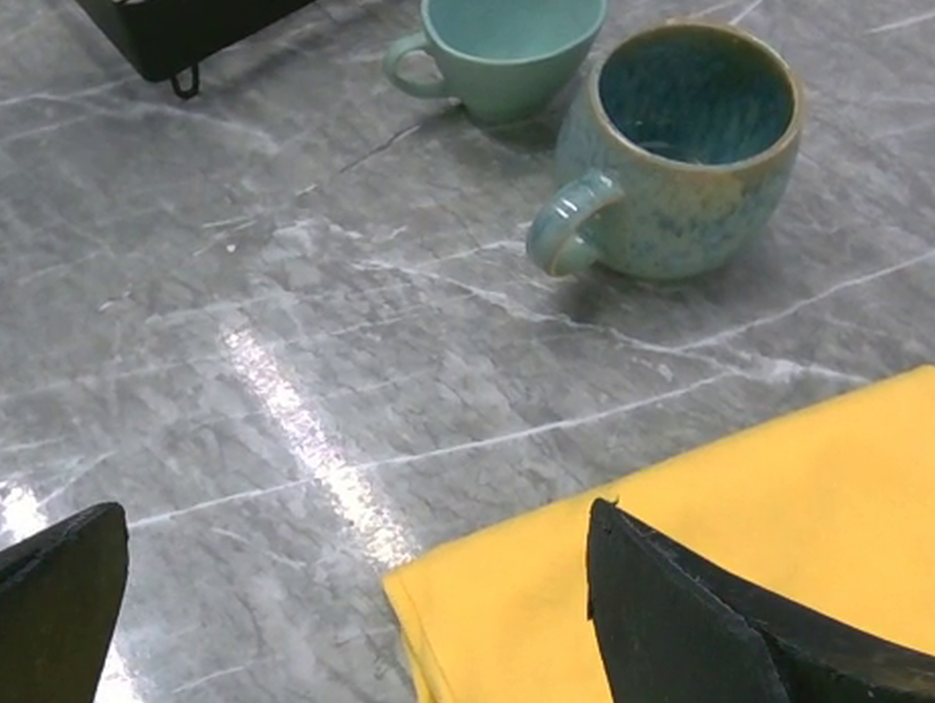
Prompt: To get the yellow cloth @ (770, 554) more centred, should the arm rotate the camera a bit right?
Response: yes

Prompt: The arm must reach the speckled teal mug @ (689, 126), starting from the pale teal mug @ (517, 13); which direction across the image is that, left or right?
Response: right

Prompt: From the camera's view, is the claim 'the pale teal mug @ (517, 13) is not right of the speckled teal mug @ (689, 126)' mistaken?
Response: no

